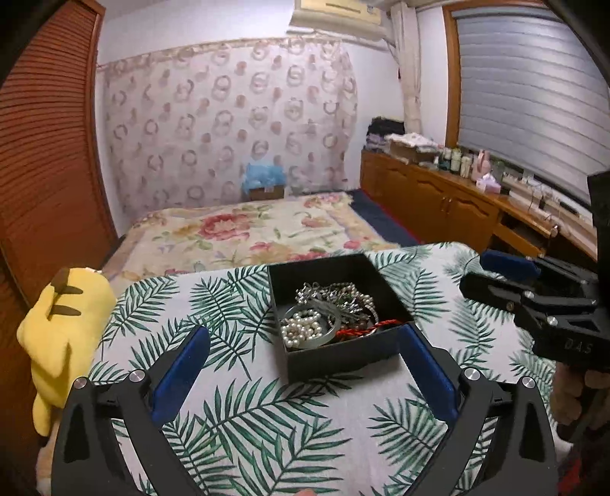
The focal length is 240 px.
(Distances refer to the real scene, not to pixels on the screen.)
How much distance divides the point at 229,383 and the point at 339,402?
111 mm

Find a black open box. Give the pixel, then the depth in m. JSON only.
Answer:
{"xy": [339, 353], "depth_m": 0.194}

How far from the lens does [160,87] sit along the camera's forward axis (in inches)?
50.14

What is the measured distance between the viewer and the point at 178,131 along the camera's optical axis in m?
1.55

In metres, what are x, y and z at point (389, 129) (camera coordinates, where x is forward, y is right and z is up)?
(1.835, 0.790, 1.207)

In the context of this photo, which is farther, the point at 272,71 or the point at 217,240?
the point at 272,71

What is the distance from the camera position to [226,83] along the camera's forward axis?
1.47 m

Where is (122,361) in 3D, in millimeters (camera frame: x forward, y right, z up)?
(204, -225, -126)

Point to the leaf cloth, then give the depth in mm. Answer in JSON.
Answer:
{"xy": [267, 419], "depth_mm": 176}

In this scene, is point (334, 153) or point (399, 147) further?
point (334, 153)

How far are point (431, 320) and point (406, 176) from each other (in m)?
1.67

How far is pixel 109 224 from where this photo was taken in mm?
943

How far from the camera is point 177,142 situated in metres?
1.60

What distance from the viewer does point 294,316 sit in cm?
27.1

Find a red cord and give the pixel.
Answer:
[362,331]

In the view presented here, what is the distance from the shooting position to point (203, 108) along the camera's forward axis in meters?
1.52

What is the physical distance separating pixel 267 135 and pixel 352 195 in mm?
997

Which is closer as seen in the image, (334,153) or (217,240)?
(217,240)

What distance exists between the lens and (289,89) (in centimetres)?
165.2

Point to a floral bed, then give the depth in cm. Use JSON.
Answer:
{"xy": [248, 232], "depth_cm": 109.0}

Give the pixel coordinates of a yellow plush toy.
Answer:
(61,332)

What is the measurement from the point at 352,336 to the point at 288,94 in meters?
2.11
